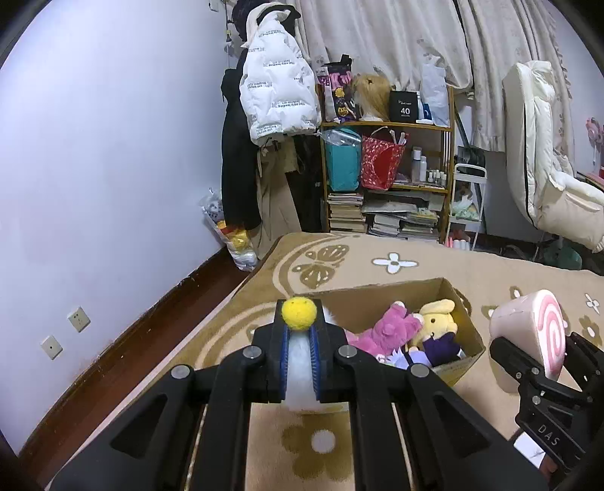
Q1. Would the yellow plush seen at column 438, row 321 need a longer hook than the yellow pompom to pull it in to the camera?
A. yes B. no
A1. A

Q2. A vertical line starts at the photo's centre and slides sideways. To reach a side edge without ever crossing the yellow plush seen at column 438, row 321, which way should it slide, left or right?
A. right B. left
A2. B

Q3. Is there more horizontal room between the yellow plush seen at column 438, row 321 and the right edge of the photo than between it and the left edge?
A. no B. yes
A3. A

Q4. The open cardboard box seen at column 471, row 340 lands on which side, left or right, if the image is flipped top-to-bottom?
A. left B. right
A4. B

